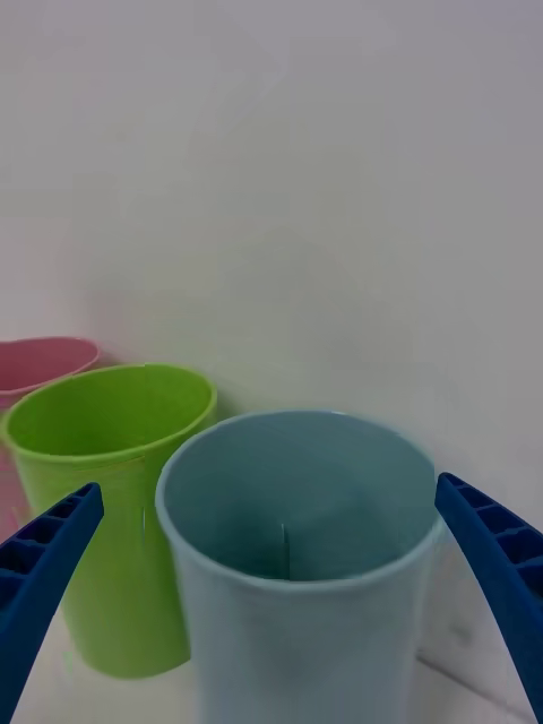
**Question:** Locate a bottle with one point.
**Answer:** can't see any bottle

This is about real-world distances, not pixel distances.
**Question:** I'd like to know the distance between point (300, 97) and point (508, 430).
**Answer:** roughly 25.2 cm

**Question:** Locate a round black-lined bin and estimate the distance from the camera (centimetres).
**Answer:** no round black-lined bin in this image

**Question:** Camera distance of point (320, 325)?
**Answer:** roughly 33.3 cm

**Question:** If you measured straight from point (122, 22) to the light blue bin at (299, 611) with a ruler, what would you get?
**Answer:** roughly 43.3 cm

